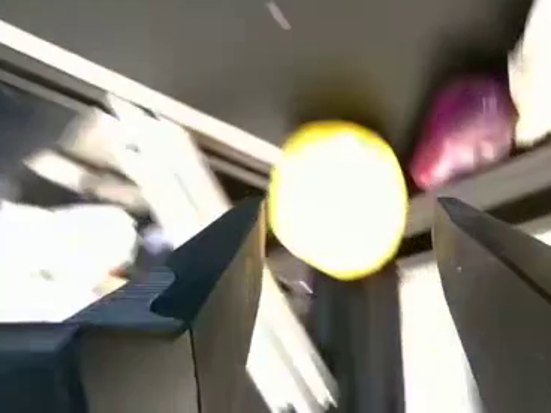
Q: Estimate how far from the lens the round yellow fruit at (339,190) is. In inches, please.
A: 7.2 inches
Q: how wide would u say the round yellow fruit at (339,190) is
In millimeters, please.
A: 57 millimeters
